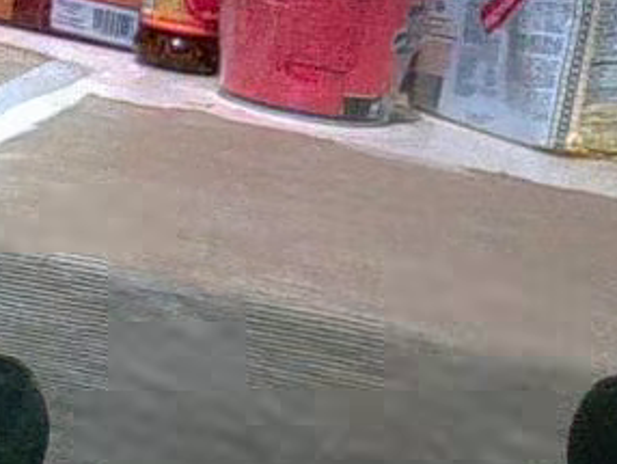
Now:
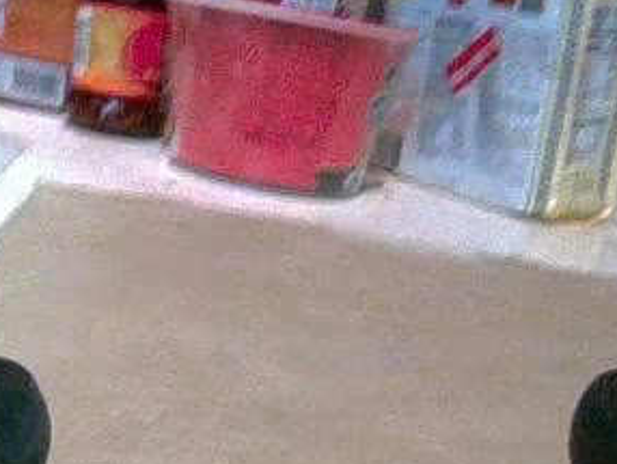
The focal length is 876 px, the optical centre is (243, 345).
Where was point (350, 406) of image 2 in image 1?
[282, 240]
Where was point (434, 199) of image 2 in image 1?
[463, 132]
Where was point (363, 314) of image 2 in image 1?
[332, 193]
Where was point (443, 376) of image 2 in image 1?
[377, 234]
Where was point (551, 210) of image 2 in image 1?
[571, 144]
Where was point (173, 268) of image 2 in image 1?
[181, 154]
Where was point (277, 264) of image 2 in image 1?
[274, 159]
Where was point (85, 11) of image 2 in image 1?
out of view
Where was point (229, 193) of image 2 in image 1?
[262, 114]
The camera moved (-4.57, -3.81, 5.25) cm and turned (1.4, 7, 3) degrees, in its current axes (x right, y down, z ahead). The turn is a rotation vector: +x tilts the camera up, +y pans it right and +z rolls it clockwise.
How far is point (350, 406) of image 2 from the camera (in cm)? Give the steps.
Match in image 1: (282, 240)
Lens distortion: small
With the camera's turn undone = (282, 240) rotated by (-1.4, -7, -3) degrees = (170, 262)
Parallax in x = 170 - 350 = -180 px
Pixels from centre = 170 - 243 = -73 px
Depth = (focal length * move right - pixels from centre * move ahead) / parallax = (876 * (-4.57) - (-73) * 5.25) / (-180) = (-4003.32 - (-383.25)) / (-180) = -3620.07 / (-180) = 20.1 cm
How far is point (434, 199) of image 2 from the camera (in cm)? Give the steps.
Match in image 1: (463, 132)
Lens distortion: small
With the camera's turn undone = (463, 132) rotated by (-1.4, -7, -3) degrees = (341, 151)
Parallax in x = 341 - 434 = -93 px
Pixels from centre = 341 - 243 = 98 px
Depth = (focal length * move right - pixels from centre * move ahead) / parallax = (876 * (-4.57) - 98 * 5.25) / (-93) = (-4003.32 - 514.5) / (-93) = -4517.82 / (-93) = 48.6 cm
